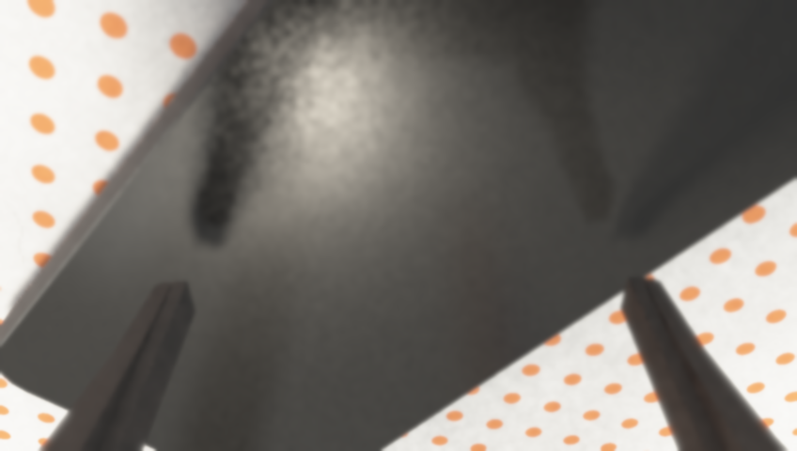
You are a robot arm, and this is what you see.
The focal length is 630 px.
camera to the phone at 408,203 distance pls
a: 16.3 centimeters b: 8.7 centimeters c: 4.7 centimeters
b: 8.7 centimeters
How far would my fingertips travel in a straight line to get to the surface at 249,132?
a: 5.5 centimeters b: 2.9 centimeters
b: 2.9 centimeters
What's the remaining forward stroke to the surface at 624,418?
1.9 centimeters
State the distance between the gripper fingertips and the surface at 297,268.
1.9 centimeters
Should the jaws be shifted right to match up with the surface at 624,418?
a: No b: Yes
b: Yes
